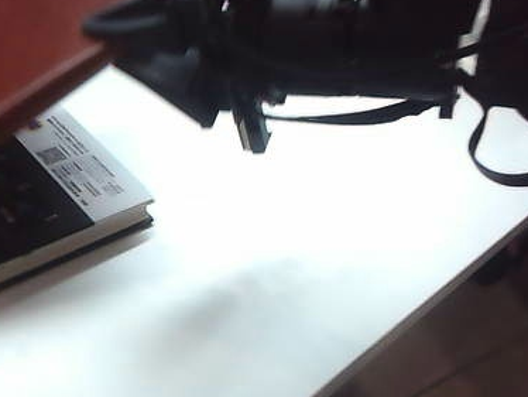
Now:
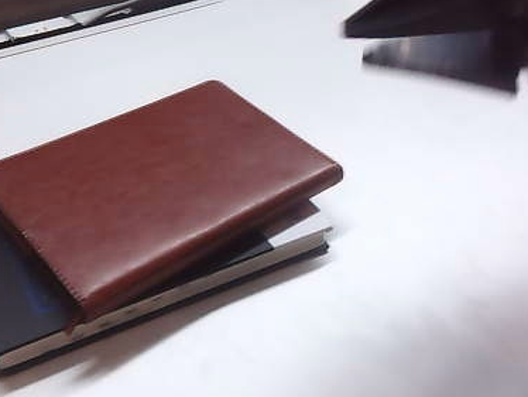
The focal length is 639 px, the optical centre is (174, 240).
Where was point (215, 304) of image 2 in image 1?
[35, 285]
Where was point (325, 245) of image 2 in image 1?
[149, 218]
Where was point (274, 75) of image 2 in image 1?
hidden
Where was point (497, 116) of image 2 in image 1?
hidden
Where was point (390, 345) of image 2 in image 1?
[207, 312]
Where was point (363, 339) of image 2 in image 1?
[181, 309]
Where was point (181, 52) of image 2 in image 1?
hidden
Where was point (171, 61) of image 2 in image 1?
out of view
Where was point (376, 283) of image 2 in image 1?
[196, 253]
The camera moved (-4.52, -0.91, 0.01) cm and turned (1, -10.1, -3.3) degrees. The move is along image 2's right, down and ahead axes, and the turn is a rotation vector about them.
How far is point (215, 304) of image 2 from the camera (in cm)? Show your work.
Same point in image 1: (35, 285)
Lens distortion: small
With the camera's turn undone = (35, 285) rotated by (-1, 10.1, 3.3) degrees = (147, 290)
Parallax in x = 147 − 215 = -68 px
Pixels from centre = 147 − 174 = -27 px
Depth = (focal length × move right − pixels from centre × move ahead) / parallax = (639 × (-4.52) − (-27) × 0.01) / (-68) = (-2888.28 − (-0.27)) / (-68) = -2888.01 / (-68) = 42.5 cm
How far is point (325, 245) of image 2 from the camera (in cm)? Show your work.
Same point in image 1: (149, 218)
Lens distortion: small
With the camera's turn undone = (149, 218) rotated by (-1, 10.1, 3.3) degrees = (263, 231)
Parallax in x = 263 − 325 = -62 px
Pixels from centre = 263 − 174 = 89 px
Depth = (focal length × move right − pixels from centre × move ahead) / parallax = (639 × (-4.52) − 89 × 0.01) / (-62) = (-2888.28 − 0.89) / (-62) = -2889.17 / (-62) = 46.6 cm
